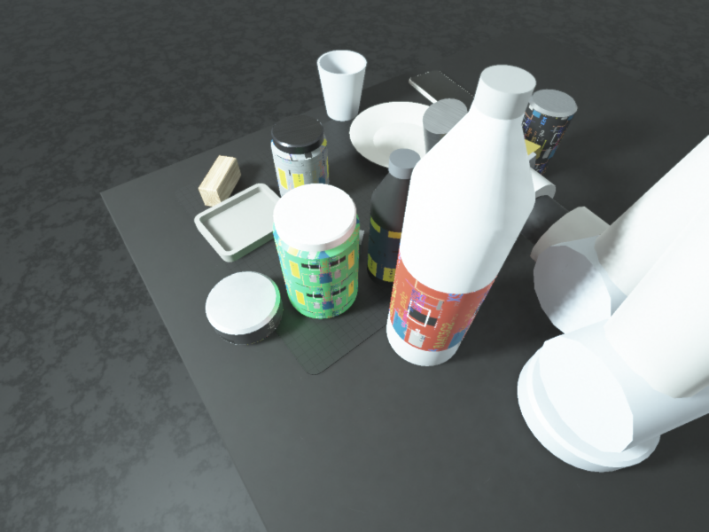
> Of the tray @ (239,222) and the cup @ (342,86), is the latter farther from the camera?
Yes
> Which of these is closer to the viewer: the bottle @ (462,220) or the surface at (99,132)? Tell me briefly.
The bottle @ (462,220), I think.
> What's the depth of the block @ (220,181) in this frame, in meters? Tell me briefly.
About 0.568 m from the camera.
